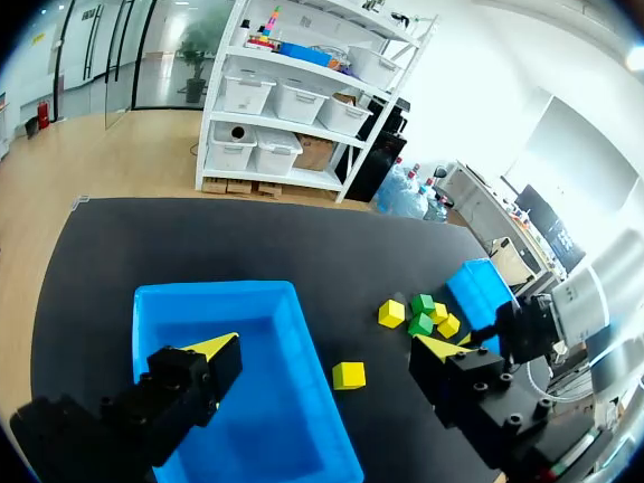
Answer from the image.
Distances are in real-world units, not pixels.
As the crow flies, point (285, 182) to point (310, 283) is 1.4 m.
As the crow flies, point (139, 150) to point (246, 434) is 2.2 m.
As the crow flies, point (405, 109) to point (476, 190) is 1.9 m.
In this image, the depth of point (384, 347) is roughly 0.3 m.
Seen from the camera, point (285, 182) lies at a depth of 1.6 m.
The camera sees point (476, 190) at a depth of 2.7 m.
Seen from the camera, point (310, 283) lies at a depth of 0.4 m.
In camera coordinates, point (405, 109) has a depth of 1.6 m.
